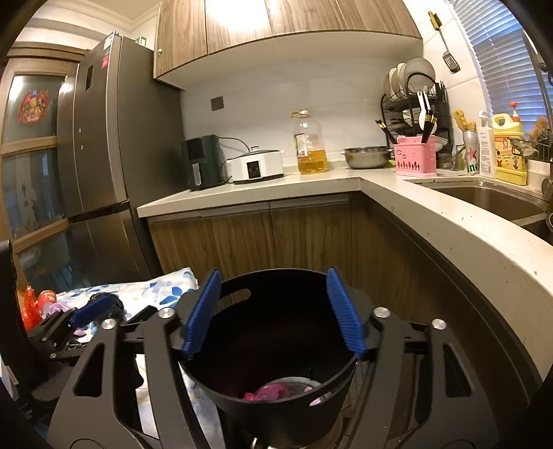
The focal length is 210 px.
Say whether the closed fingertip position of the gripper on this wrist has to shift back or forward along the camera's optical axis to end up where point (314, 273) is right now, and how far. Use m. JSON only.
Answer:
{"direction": "forward", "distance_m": 0.166}

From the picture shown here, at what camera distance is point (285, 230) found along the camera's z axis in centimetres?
78.3

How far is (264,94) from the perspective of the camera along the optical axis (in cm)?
114.3

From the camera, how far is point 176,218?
0.85 metres

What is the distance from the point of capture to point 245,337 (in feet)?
1.03

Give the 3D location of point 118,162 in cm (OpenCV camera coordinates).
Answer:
(-69.9, -25.5, 72.8)

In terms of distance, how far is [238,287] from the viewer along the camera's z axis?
318mm

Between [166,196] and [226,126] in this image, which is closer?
[166,196]

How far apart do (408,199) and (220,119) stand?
4.108ft

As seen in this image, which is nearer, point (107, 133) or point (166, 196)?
point (107, 133)

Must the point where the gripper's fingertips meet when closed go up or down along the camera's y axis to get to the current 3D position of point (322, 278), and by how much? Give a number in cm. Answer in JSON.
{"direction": "down", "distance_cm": 4.7}

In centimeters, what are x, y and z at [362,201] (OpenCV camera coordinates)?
(31.2, -6.5, 69.4)

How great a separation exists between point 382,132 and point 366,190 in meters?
0.79

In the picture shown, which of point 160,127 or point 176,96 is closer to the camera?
point 160,127

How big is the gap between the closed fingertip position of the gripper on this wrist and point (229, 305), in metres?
0.23

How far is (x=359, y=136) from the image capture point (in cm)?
112.6

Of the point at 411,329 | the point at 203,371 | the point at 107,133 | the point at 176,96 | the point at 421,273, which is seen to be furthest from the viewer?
the point at 176,96

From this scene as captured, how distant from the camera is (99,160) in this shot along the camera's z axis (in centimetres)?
68.8

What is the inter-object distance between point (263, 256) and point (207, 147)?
69.4 centimetres

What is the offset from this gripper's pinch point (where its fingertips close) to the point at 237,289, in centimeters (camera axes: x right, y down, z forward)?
(-5.8, 7.5, 18.9)

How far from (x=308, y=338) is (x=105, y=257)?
43.34 inches

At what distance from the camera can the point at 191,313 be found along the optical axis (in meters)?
0.09

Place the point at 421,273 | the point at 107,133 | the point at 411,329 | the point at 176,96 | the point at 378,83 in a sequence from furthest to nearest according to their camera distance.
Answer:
the point at 176,96 → the point at 378,83 → the point at 107,133 → the point at 421,273 → the point at 411,329

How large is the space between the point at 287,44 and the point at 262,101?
414 mm

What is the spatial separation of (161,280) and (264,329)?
354 mm

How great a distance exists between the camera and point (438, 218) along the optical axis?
0.672 ft

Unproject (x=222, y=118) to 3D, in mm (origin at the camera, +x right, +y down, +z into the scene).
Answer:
(-335, -651, 1224)
